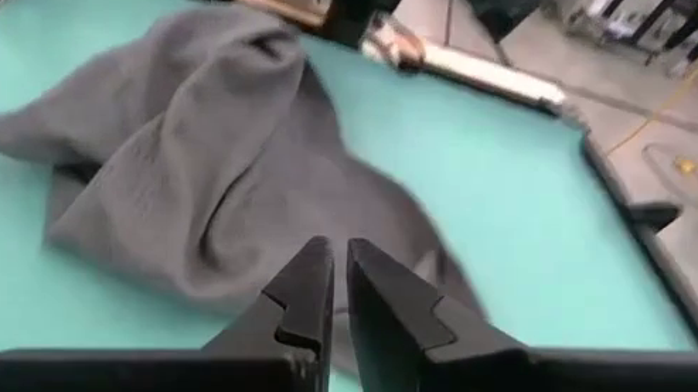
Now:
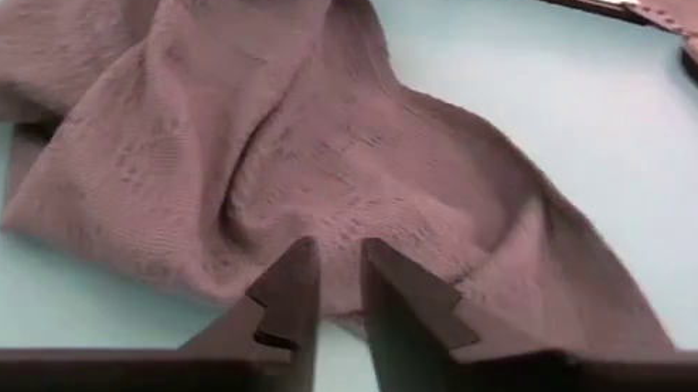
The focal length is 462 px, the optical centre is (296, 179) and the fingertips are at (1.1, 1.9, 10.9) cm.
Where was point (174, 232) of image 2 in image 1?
[169, 254]
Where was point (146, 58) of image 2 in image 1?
[161, 131]
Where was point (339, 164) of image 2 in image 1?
[291, 213]
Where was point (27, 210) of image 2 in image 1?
[67, 230]
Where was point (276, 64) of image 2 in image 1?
[251, 140]
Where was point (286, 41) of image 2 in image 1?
[259, 125]
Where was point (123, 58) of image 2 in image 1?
[145, 128]
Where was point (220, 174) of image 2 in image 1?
[203, 215]
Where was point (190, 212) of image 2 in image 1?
[181, 241]
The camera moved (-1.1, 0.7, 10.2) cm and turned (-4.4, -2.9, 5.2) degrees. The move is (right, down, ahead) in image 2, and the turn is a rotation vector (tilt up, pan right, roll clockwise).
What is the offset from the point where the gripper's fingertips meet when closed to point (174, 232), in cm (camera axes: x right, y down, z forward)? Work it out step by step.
In image 1: (169, 254)
Lens distortion: small
With the camera's turn undone = (169, 254) rotated by (4.4, 2.9, -5.2) degrees = (200, 227)
Disparity in x = 200 − 174 = 26 px
Pixels from centre = 200 − 296 = -96 px
Depth = (focal length × move right − pixels from centre × move ahead) ÷ disparity = (462 × (-1.1) − (-96) × 10.2) ÷ 26 = (-508.2 − (-979.2)) ÷ 26 = 471 ÷ 26 = 18.1 cm
Right of the camera = (x − centre x) × depth ÷ focal length = (174 − 296) × 18.1 ÷ 462 = -4.8 cm
Down from the camera = (y − centre y) × depth ÷ focal length = (232 − 179) × 18.1 ÷ 462 = 2.1 cm
Offset = (right, down, depth) − fingertips = (-4.8, 2.1, 18.1) − (1.1, 1.9, 10.9) = (-5.9, 0.2, 7.2) cm
Between the fingers? no
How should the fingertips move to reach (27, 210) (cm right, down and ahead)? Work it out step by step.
In image 1: (67, 230)
Lens distortion: small
With the camera's turn undone = (67, 230) rotated by (4.4, 2.9, -5.2) degrees = (101, 212)
Disparity in x = 101 − 27 = 74 px
Pixels from centre = 101 − 296 = -195 px
Depth = (focal length × move right − pixels from centre × move ahead) ÷ disparity = (462 × (-1.1) − (-195) × 10.2) ÷ 74 = (-508.2 − (-1989)) ÷ 74 = 1480.8 ÷ 74 = 20.0 cm
Right of the camera ≈ -11.8 cm
Down from the camera ≈ 1.4 cm
Offset = (right, down, depth) − fingertips = (-11.8, 1.4, 20.0) − (1.1, 1.9, 10.9) = (-12.9, -0.5, 9.1) cm
Between the fingers? no
